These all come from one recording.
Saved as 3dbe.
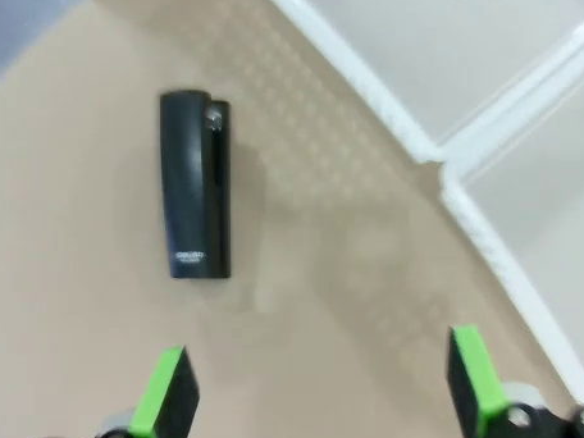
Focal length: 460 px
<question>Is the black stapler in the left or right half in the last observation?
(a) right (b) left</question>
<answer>(b)</answer>
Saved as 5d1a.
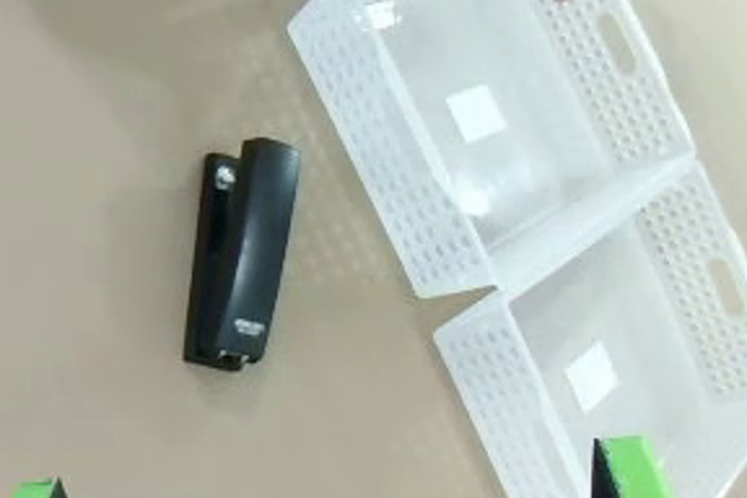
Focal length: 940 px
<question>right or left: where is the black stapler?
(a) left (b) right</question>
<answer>(a)</answer>
